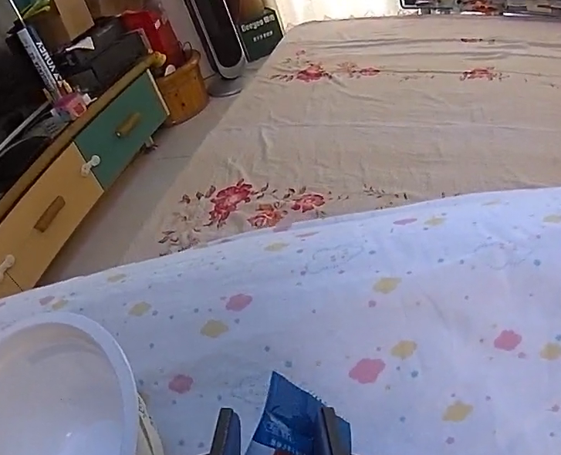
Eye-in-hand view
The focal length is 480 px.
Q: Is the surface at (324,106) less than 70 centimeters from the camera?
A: no
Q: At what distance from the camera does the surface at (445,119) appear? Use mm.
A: 1221 millimeters
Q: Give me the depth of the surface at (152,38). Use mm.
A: 1930 millimeters
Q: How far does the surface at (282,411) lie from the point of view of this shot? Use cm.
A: 11.6 centimeters
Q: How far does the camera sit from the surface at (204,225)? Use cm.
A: 114.9 centimeters
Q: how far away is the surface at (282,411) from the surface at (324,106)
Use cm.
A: 138.4 centimeters
